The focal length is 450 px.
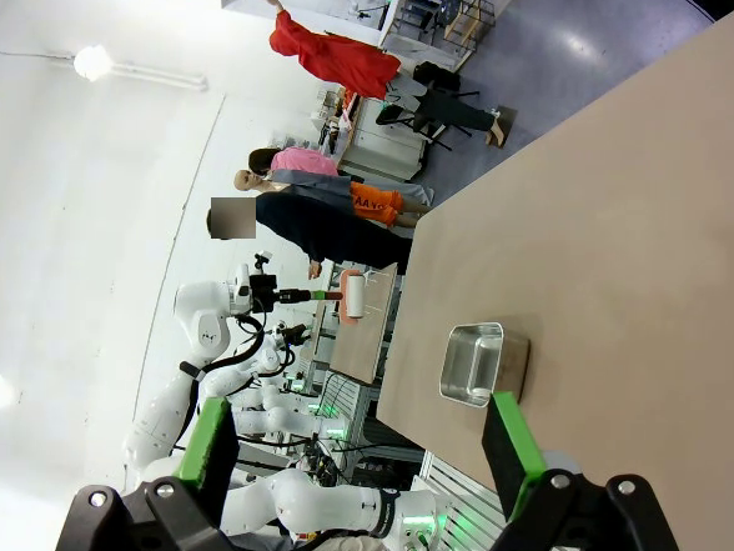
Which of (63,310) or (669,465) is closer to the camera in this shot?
(669,465)

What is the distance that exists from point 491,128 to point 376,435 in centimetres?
199.3

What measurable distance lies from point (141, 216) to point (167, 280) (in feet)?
2.743

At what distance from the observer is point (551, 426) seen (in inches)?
20.97

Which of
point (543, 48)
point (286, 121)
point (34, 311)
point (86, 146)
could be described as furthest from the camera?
point (286, 121)

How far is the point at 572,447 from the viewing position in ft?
1.573

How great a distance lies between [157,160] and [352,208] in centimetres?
315.5

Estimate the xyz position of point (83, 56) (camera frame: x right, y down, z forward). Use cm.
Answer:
(-236.2, -183.7, 295.1)

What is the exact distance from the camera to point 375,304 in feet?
7.309

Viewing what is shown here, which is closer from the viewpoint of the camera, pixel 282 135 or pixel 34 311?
pixel 34 311

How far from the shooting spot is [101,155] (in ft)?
15.671

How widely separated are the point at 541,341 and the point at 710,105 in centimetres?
39.2

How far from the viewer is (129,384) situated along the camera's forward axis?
15.333 ft

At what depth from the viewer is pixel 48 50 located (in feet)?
14.203

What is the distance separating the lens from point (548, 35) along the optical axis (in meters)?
2.423

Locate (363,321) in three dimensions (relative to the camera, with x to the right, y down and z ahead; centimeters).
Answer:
(-1.6, 24.1, 236.9)

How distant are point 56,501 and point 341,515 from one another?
5.385 meters

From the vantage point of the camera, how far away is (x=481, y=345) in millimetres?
760

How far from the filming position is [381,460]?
7.569 feet

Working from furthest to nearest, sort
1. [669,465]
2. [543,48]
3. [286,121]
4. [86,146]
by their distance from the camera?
1. [286,121]
2. [86,146]
3. [543,48]
4. [669,465]

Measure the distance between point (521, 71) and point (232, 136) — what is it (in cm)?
382.9

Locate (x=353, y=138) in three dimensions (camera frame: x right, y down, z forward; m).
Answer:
(-0.119, -1.247, 3.999)

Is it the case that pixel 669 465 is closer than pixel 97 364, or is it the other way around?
pixel 669 465
